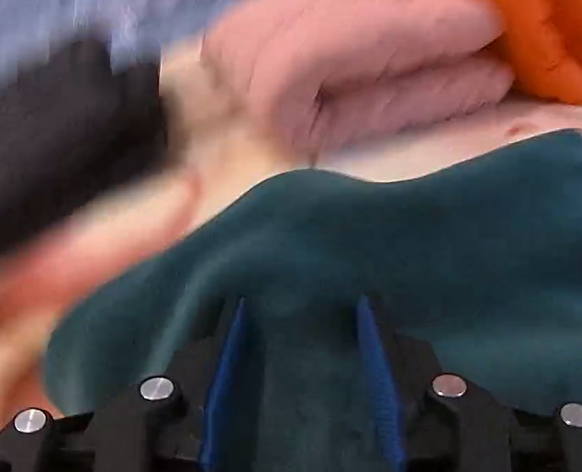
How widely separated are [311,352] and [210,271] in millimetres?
37

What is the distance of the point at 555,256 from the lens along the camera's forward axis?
4.35 inches

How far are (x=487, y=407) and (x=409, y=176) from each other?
0.682 ft

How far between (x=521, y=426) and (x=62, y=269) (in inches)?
10.50

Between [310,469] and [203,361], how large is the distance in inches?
1.46

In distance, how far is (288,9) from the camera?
292 mm

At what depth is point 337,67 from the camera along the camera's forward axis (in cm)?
27.7

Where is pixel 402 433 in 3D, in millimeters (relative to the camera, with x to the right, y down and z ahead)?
(20, 36, 70)

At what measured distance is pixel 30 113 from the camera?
0.30 metres

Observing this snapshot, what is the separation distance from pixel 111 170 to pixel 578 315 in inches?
12.49

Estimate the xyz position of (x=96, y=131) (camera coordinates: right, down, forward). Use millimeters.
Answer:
(-151, -78, 298)

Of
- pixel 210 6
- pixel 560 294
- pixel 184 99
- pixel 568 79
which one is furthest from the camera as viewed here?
pixel 210 6

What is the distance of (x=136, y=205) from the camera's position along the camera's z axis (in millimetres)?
283

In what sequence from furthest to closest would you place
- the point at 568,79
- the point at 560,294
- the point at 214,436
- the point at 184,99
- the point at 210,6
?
the point at 210,6 → the point at 184,99 → the point at 568,79 → the point at 560,294 → the point at 214,436

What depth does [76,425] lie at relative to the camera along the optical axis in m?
0.07

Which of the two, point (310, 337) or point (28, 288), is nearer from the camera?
point (310, 337)

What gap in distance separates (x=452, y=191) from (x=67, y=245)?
0.25 meters

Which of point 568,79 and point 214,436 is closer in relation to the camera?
point 214,436

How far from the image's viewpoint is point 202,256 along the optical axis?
13.0 centimetres

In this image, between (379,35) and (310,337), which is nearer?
(310,337)

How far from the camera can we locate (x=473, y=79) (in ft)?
1.02

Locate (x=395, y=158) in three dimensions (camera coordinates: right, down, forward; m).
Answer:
(0.071, -0.052, 0.279)

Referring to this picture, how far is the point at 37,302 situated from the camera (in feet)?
0.77
